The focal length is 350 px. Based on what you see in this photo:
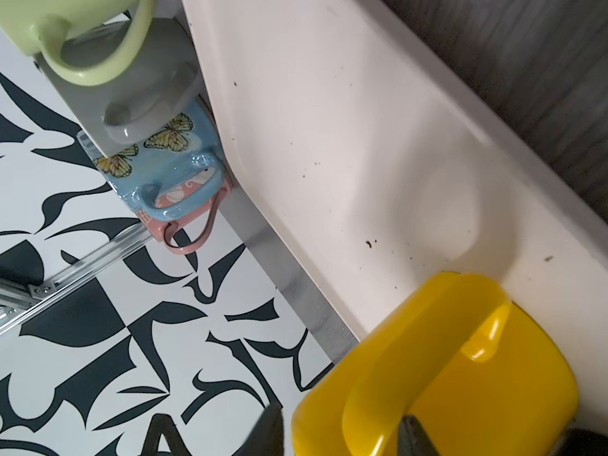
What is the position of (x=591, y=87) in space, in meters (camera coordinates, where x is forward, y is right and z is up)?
(0.070, 0.063, 0.029)

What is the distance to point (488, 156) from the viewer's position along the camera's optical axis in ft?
0.334

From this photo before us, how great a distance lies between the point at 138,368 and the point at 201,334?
0.423 feet

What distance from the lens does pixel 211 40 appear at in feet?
0.804

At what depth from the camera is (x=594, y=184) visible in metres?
0.080

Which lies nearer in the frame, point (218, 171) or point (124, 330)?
point (218, 171)

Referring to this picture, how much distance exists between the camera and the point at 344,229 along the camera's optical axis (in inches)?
9.29

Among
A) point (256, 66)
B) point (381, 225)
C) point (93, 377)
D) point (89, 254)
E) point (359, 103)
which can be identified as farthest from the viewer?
point (89, 254)

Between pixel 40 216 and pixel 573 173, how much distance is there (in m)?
0.758

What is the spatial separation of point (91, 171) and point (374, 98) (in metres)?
0.634

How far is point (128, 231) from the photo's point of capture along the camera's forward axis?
821 millimetres

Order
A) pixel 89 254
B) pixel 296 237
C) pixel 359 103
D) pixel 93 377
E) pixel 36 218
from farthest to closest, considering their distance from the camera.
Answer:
1. pixel 89 254
2. pixel 93 377
3. pixel 36 218
4. pixel 296 237
5. pixel 359 103

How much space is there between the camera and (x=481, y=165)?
10.6 cm

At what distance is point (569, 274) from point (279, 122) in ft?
0.586

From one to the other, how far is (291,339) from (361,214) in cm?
62.2

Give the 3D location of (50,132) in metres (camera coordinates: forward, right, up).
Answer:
(0.545, -0.354, 0.126)

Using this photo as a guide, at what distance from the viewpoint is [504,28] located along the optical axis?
8.0 cm

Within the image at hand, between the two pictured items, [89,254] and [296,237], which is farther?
[89,254]

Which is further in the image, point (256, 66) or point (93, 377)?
point (93, 377)

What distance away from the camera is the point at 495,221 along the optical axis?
113 mm

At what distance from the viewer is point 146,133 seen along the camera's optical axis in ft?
0.868

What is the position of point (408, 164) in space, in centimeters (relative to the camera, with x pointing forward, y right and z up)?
(13.7, 4.3, 2.4)

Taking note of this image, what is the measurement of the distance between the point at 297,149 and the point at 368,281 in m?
0.102
